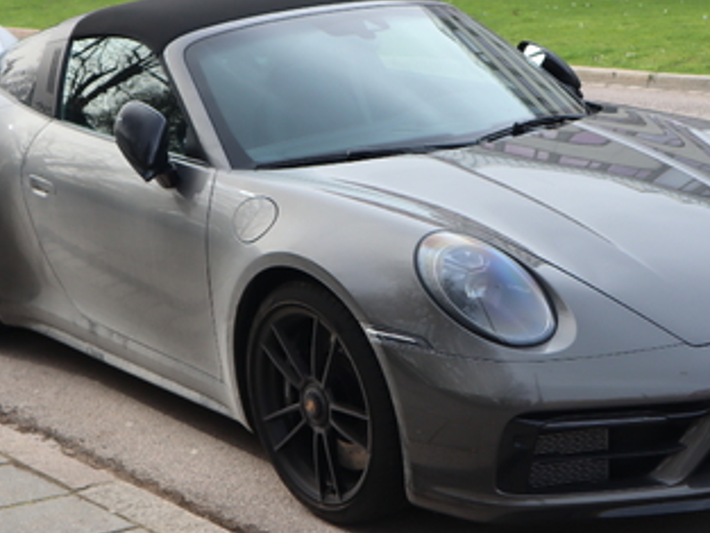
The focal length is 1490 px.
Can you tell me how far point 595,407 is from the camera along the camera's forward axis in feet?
11.5

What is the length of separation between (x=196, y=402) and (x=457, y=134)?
1.17 m

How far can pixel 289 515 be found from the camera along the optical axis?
417cm

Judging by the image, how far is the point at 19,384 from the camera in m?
5.51

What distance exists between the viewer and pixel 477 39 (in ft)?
17.3

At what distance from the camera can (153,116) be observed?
14.7ft

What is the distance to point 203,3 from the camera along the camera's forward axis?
503 centimetres

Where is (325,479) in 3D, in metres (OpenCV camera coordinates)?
(-0.08, 0.58, 4.06)

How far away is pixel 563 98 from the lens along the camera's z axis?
516 centimetres

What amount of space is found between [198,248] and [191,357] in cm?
37

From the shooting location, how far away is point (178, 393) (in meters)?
4.69

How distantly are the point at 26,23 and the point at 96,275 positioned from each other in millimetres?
16500

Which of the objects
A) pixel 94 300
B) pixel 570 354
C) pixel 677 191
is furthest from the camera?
pixel 94 300

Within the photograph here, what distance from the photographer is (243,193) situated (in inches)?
168

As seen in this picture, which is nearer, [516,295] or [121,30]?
[516,295]

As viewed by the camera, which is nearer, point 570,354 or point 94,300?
point 570,354

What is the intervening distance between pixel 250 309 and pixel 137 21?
52.5 inches

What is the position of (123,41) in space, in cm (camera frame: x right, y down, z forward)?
(-78, -76, 506)

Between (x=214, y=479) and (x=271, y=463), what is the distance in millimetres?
252

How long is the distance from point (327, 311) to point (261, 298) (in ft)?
1.18

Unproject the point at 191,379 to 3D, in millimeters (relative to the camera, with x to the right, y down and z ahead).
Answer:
(-500, 348, 4574)

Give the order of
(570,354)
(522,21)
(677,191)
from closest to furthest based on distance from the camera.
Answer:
1. (570,354)
2. (677,191)
3. (522,21)
